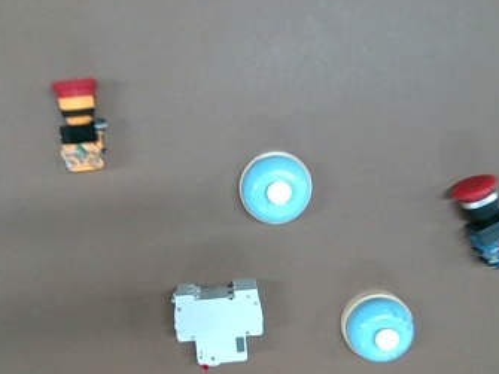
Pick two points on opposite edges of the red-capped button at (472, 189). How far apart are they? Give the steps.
Actual size ~ 3.9 cm
Opposite edges: (452, 196), (498, 181)
Apparent size = sqrt((498 - 452)**2 + (196 - 181)**2) = 48 px
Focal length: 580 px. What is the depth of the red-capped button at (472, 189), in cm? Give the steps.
Distance = focal length * actual size / apparent size = 580 * 3.9 / 48 = 47.1 cm
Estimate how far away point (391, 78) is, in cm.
50.0
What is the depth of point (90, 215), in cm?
52.7
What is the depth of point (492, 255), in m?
0.501
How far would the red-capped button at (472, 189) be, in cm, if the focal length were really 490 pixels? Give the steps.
Distance = focal length * actual size / apparent size = 490 * 3.9 / 48 = 39.8 cm
